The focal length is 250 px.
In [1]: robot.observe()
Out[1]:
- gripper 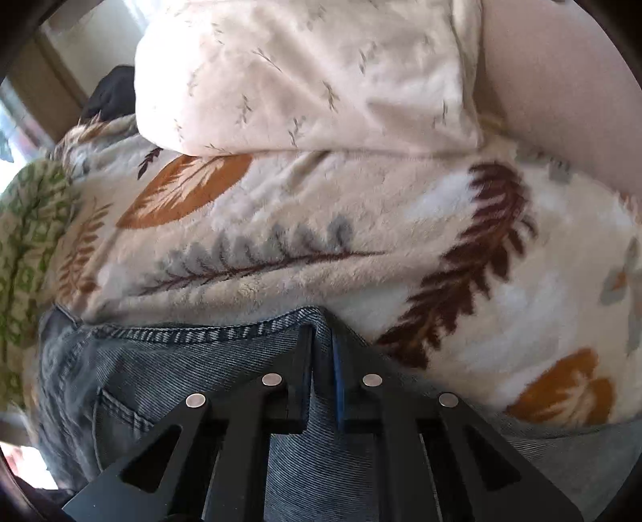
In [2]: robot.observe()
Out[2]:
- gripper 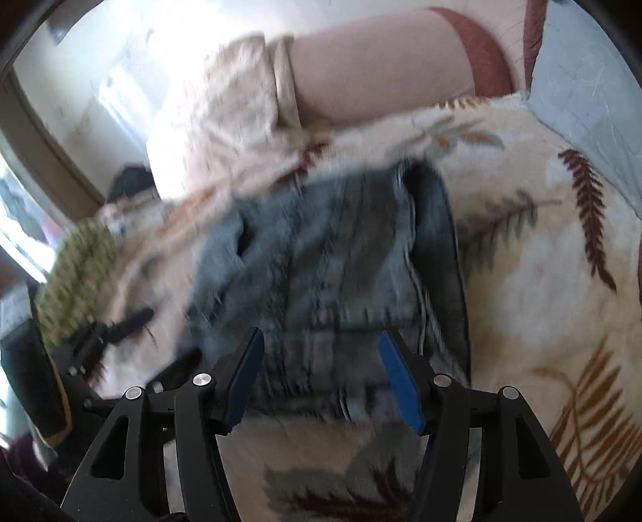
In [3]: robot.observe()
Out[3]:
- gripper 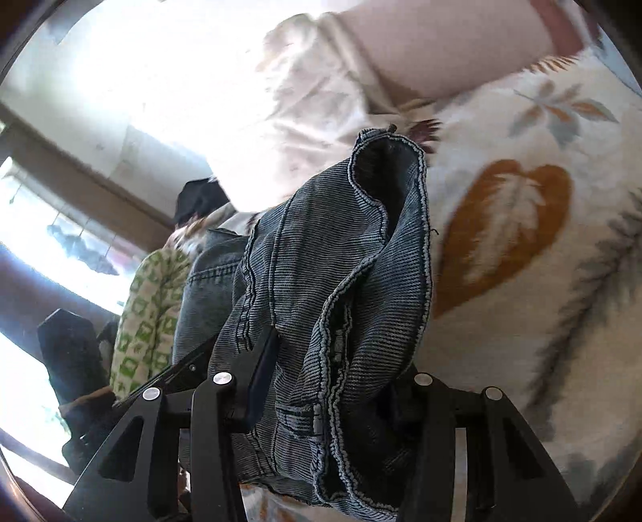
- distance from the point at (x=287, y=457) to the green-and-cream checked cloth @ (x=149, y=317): 0.53 metres
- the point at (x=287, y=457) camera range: 0.09 metres
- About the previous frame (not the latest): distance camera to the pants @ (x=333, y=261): 0.16 metres
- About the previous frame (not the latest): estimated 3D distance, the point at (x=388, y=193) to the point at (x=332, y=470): 0.21 metres
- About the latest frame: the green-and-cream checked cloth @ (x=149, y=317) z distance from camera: 0.46 metres
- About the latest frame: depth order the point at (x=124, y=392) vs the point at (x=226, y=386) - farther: the point at (x=124, y=392)
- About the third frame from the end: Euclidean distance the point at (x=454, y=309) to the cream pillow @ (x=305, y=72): 0.17 metres
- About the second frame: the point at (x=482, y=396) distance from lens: 0.06 metres
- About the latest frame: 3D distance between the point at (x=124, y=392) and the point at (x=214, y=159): 0.54 metres
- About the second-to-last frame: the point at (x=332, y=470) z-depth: 0.12 metres
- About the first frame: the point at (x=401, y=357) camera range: 0.11 metres
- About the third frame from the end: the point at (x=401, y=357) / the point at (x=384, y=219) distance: 0.08 metres
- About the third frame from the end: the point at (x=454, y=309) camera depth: 0.12 metres
